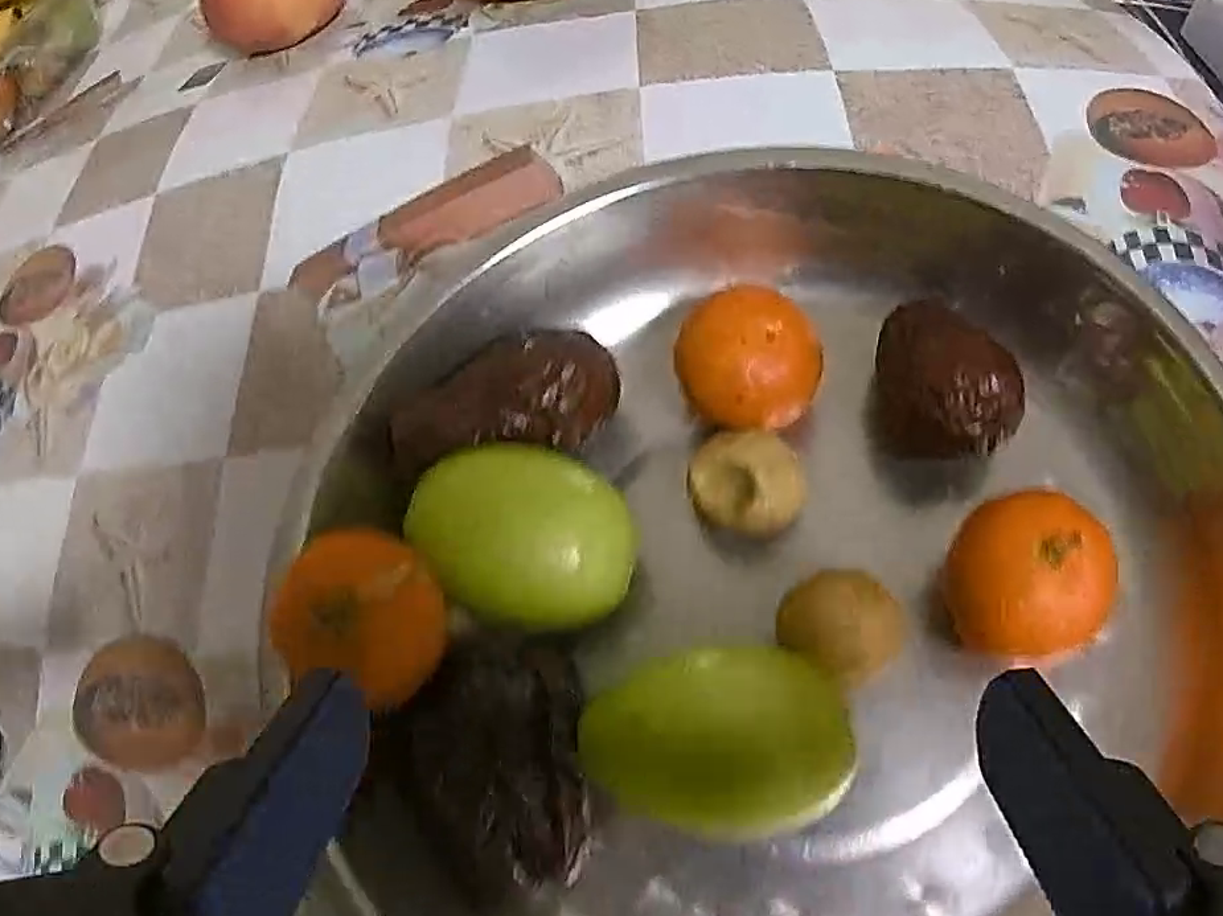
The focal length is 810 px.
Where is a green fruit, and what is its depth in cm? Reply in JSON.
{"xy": [733, 743], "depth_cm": 14.1}
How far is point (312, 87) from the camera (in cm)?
28.5
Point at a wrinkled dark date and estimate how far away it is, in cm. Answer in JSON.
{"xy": [497, 791], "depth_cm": 14.7}
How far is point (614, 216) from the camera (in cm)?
20.5
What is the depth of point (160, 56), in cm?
33.8
